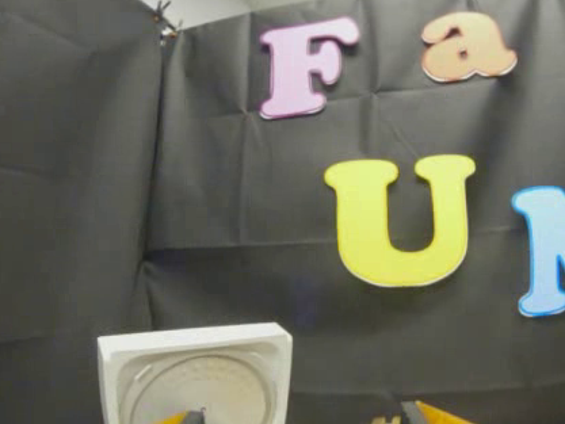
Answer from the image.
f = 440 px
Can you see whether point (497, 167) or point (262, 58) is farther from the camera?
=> Point (262, 58).
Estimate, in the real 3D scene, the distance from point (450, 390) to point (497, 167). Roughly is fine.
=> 58 centimeters.
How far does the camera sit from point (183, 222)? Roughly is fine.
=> 119 centimeters.
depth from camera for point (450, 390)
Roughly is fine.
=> 82 centimeters.
